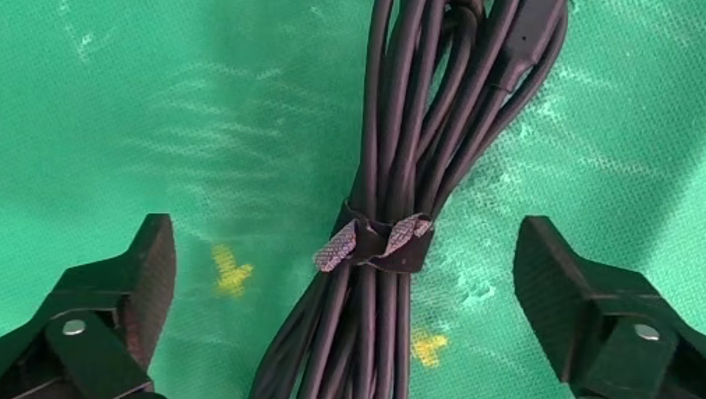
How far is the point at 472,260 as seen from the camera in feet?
0.585

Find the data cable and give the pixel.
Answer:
[389,209]

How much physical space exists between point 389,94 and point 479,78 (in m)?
0.022

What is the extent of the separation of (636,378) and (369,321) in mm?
73

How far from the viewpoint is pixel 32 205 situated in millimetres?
170

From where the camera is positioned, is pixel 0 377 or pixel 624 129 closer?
pixel 0 377

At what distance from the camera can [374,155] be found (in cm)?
15.0

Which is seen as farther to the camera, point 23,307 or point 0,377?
point 23,307

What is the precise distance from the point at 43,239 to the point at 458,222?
121 mm

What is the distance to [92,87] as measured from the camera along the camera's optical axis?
16.5 centimetres

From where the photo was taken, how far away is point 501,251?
7.02 inches

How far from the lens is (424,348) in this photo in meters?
0.182

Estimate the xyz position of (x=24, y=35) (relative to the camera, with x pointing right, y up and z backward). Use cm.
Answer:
(-9.1, 4.6, -16.2)

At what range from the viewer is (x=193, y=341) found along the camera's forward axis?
17.9cm

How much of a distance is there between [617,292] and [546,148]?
57 millimetres

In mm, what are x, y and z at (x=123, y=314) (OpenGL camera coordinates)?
(-46, -23, -117)

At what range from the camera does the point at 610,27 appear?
0.553ft
